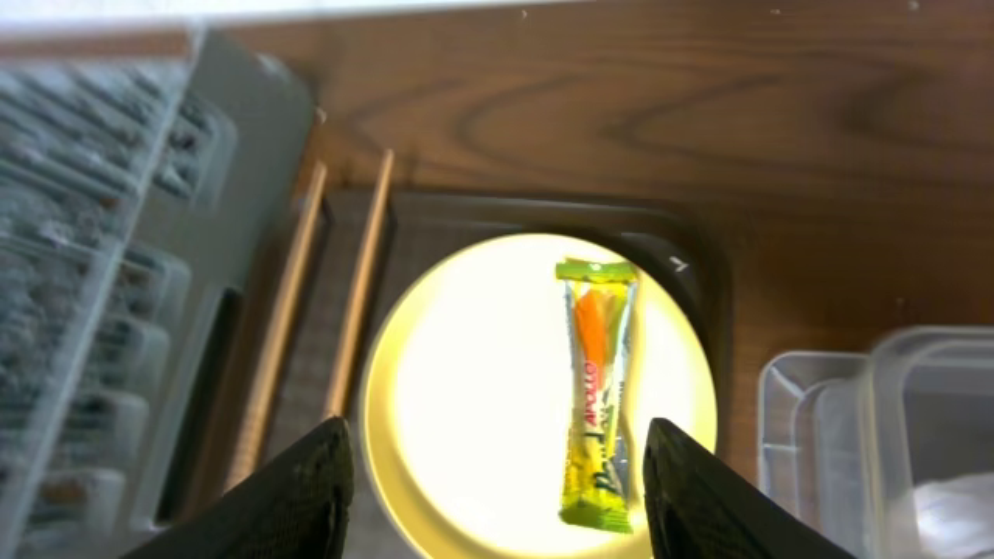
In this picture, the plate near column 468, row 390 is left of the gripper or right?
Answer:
left
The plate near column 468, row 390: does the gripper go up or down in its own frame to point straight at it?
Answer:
down
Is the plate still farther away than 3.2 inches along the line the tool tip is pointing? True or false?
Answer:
true
